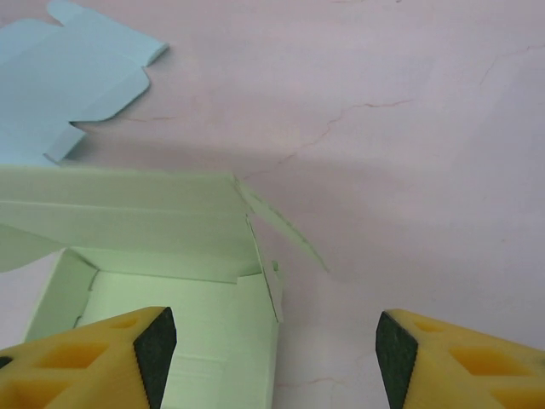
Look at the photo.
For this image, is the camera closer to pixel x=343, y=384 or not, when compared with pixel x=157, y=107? Yes.
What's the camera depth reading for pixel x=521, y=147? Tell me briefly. Approximately 289 mm.
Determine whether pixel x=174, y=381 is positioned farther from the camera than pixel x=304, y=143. No.
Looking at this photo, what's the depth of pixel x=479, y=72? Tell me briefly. 334 mm.
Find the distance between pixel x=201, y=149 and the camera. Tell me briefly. Roughly 310 mm from the viewpoint.
